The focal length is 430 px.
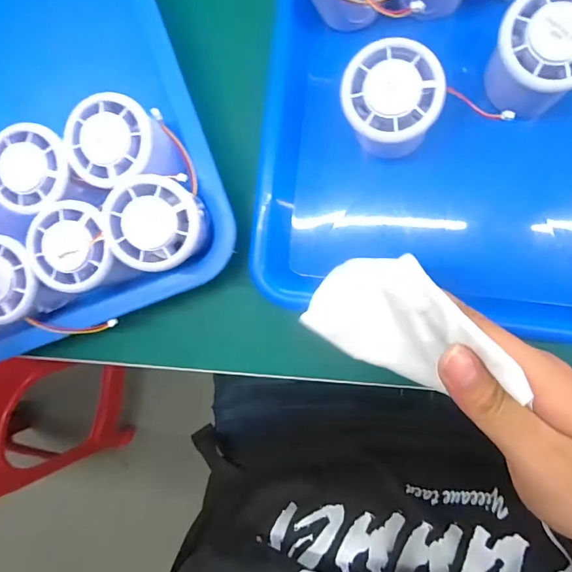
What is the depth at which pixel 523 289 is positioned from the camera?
10.33 inches

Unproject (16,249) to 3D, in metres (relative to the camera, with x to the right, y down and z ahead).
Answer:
(-0.168, -0.024, 0.285)

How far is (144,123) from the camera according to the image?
26.4 centimetres

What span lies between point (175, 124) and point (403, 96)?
15.1cm

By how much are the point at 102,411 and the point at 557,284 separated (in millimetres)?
1040

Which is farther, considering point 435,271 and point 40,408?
point 40,408

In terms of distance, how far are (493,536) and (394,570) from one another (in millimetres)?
71

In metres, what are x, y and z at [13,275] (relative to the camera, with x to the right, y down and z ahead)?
(-0.172, -0.007, 0.289)

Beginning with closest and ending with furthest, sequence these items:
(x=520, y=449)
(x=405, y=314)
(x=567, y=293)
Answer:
(x=520, y=449)
(x=405, y=314)
(x=567, y=293)

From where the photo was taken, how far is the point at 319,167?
0.296m

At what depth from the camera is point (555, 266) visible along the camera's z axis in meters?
0.261

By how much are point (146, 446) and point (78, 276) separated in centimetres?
110.5

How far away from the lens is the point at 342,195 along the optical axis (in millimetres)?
294

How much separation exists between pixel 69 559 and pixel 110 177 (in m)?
1.198

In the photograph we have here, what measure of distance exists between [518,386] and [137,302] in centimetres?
24.3

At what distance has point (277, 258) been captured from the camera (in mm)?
298

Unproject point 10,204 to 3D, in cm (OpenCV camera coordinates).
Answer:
(-17.5, -5.3, 28.9)

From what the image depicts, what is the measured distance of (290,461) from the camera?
371 mm

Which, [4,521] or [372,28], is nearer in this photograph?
[372,28]

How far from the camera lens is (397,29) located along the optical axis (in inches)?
10.84

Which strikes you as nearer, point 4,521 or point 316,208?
point 316,208

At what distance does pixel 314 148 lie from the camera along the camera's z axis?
0.295m

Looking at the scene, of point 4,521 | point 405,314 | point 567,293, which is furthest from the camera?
point 4,521
